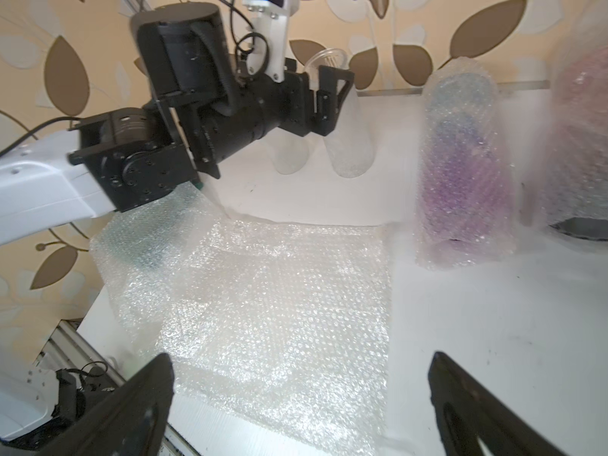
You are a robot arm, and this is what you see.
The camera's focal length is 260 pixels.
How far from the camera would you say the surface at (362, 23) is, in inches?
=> 19 inches
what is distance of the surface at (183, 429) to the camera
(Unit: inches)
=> 16 inches
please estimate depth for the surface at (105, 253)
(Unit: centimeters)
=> 63 centimeters
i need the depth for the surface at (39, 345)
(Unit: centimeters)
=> 62 centimeters
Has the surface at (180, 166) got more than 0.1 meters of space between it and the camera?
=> yes
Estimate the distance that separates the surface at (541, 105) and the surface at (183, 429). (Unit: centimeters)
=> 76 centimeters
